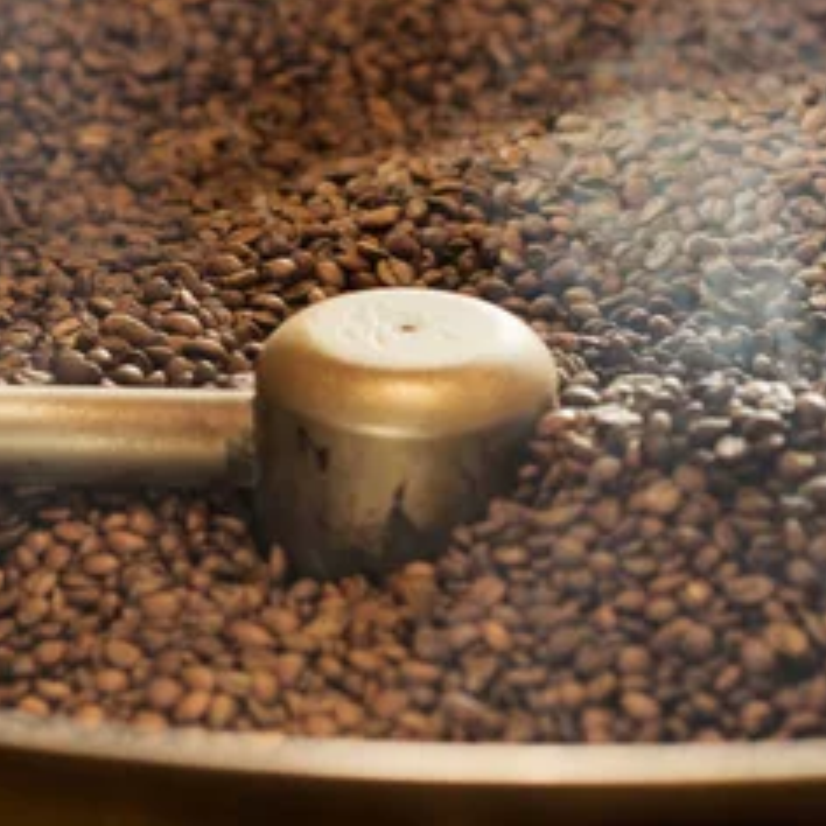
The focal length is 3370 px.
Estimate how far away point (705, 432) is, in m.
0.902
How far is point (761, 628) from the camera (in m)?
0.853
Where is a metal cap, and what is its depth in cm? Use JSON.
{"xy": [390, 425], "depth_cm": 89.1}
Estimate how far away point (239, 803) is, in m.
0.655
